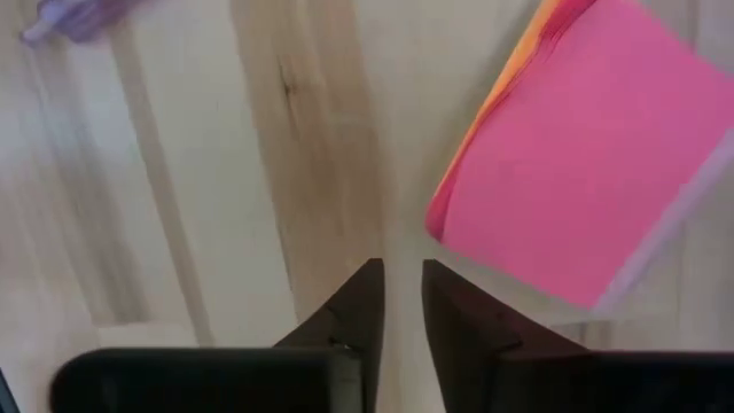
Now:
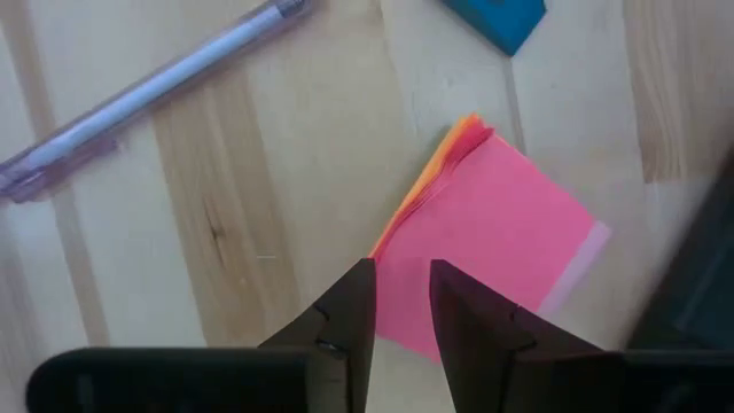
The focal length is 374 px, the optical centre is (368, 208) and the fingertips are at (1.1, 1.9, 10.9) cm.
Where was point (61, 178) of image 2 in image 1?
[119, 15]
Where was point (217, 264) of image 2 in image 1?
[290, 126]
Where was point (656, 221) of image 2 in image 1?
out of view
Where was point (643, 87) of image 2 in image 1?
out of view
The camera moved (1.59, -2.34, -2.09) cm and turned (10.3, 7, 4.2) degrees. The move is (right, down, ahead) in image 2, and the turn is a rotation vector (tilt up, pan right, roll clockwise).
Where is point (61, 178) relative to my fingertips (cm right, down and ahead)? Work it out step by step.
In image 1: (119, 15)
Lens distortion: small
Without the rotation = (119, 15) rotated by (-10.3, -7, -4.2) degrees = (57, 100)
Shift in y = 100 - 178 = -78 px
Pixels from centre = 100 - 208 = -108 px
Depth = (focal length · move down - pixels from centre · move ahead) / shift = (374 · (-2.34) - (-108) · (-2.09)) / (-78) = (-875.16 - 225.72) / (-78) = -1100.88 / (-78) = 14.1 cm
Right of the camera = (x - centre x) · depth / focal length = (61 - 368) · 14.1 / 374 = -11.6 cm
Down from the camera = (y - centre y) · depth / focal length = (178 - 208) · 14.1 / 374 = -1.1 cm
Offset = (right, down, depth) - fingertips = (-11.6, -1.1, 14.1) - (1.1, 1.9, 10.9) = (-12.7, -3.0, 3.2) cm
Between the fingers? no
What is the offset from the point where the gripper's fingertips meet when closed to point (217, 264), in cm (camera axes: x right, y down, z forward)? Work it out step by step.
In image 1: (290, 126)
Lens distortion: small
Without the rotation = (290, 126) rotated by (-10.3, -7, -4.2) degrees = (240, 201)
Shift in y = 201 - 264 = -63 px
Pixels from centre = 201 - 208 = -7 px
Depth = (focal length · move down - pixels from centre · move ahead) / shift = (374 · (-2.34) - (-7) · (-2.09)) / (-63) = (-875.16 - 14.63) / (-63) = -889.79 / (-63) = 14.1 cm
Right of the camera = (x - centre x) · depth / focal length = (217 - 368) · 14.1 / 374 = -5.7 cm
Down from the camera = (y - centre y) · depth / focal length = (264 - 208) · 14.1 / 374 = 2.1 cm
Offset = (right, down, depth) - fingertips = (-5.7, 2.1, 14.1) - (1.1, 1.9, 10.9) = (-6.8, 0.2, 3.2) cm
Between the fingers? no
